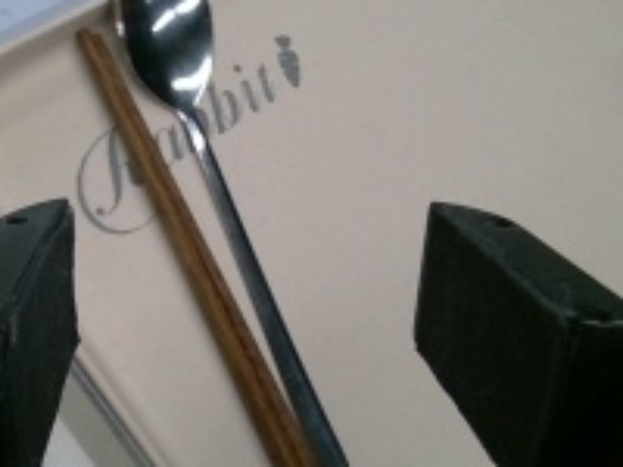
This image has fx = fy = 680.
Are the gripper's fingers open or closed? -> The gripper's fingers are open, with a wide gap between them.
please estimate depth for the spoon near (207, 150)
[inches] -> 8.9 in.
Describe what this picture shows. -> A metal spoon and brown wooden chopsticks lie side by side on a pale surface printed with decorative lettering and a small carrot, with two dark gripper fingers at the sides.
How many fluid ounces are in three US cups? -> Three US cups hold 24 US fluid ounces.
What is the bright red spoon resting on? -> The spoon is actually shiny silver metal, and it is resting on a pale beige surface with writing on it.
